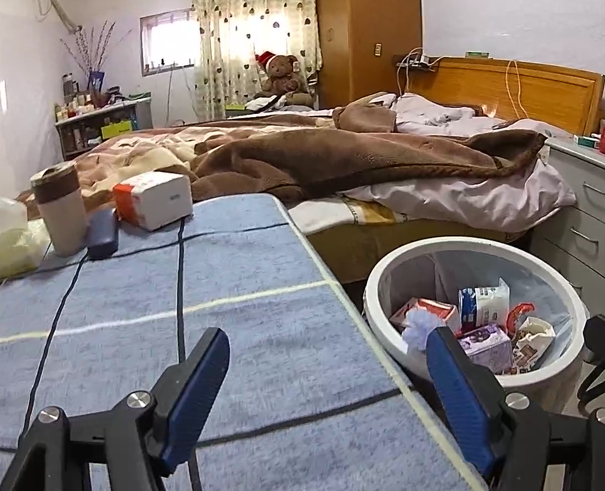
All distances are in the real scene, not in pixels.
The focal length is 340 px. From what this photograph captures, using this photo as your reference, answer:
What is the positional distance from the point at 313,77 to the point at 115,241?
8.239 ft

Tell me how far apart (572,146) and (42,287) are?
1187 millimetres

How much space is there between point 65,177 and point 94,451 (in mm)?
488

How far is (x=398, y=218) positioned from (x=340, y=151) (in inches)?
8.32

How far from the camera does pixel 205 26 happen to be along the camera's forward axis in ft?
7.14

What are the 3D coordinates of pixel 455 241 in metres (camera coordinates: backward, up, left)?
(-0.393, 0.005, -0.191)

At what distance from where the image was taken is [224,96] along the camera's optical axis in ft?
8.18

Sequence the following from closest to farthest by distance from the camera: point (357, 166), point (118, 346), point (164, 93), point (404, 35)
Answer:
point (118, 346) < point (357, 166) < point (404, 35) < point (164, 93)

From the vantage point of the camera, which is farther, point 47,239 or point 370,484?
point 47,239

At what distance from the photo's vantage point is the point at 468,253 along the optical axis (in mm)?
392

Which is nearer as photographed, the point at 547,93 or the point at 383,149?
the point at 383,149

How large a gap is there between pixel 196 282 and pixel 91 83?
9.006 feet

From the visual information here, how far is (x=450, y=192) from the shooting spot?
75.7 centimetres

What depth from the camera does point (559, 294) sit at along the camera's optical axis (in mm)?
295

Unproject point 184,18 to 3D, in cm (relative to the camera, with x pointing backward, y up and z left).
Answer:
(-215.6, 182.2, 98.8)

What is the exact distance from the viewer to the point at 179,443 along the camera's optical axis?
6.9cm

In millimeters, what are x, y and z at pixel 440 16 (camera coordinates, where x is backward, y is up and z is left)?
(-1632, 1451, -841)

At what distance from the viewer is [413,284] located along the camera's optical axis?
1.317 ft

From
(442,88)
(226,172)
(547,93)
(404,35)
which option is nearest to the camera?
(226,172)

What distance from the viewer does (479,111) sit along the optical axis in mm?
1382

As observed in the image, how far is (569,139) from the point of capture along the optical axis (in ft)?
2.43

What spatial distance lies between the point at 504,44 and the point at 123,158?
1.77m

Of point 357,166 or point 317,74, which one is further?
point 317,74
